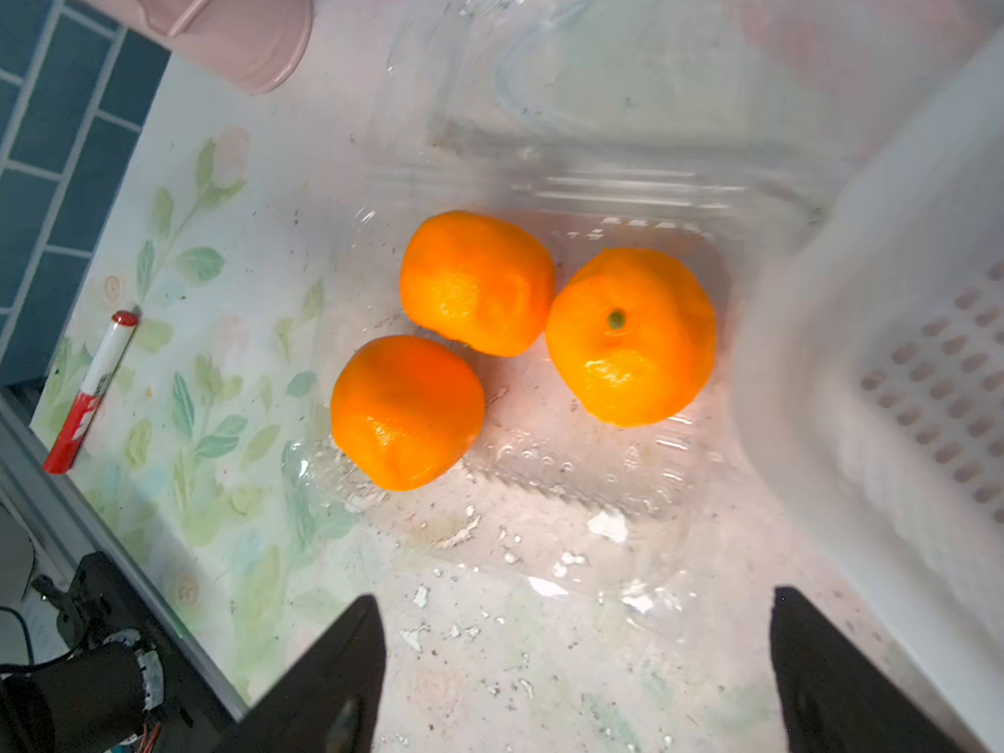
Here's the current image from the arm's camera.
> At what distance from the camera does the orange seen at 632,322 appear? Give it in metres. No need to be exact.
0.20 metres
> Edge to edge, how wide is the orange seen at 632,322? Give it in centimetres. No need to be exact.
7 centimetres
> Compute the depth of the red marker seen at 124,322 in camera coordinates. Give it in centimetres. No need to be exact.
39 centimetres
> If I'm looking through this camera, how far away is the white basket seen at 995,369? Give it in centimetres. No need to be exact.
21 centimetres
